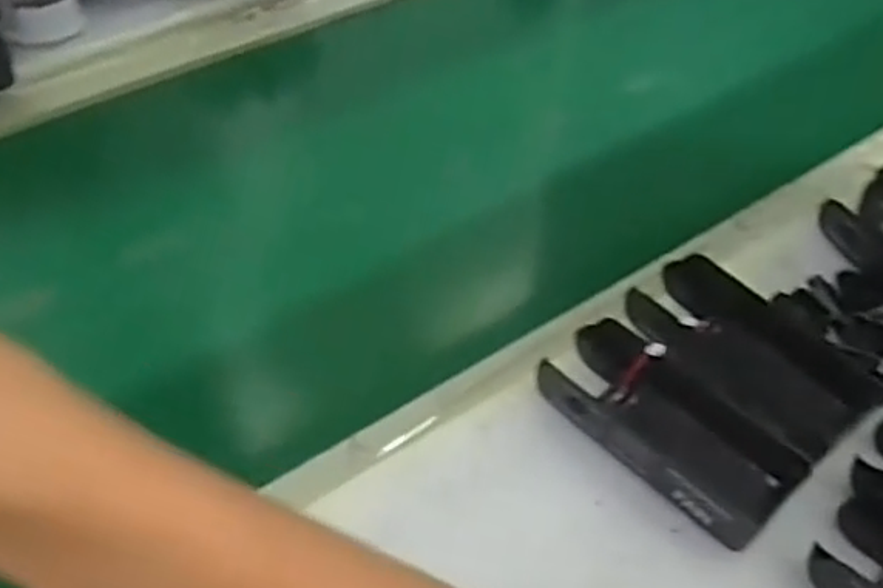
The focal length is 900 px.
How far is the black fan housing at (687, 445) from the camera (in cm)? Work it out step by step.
Edge pixels: (541, 360), (759, 529)
Real size ≈ 11.8 cm
Size in the image = √((759 - 541)² + (529 - 360)²) = 276 px
Depth = focal length × real size / size in the image = 900 × 11.8 / 276 = 38.5 cm
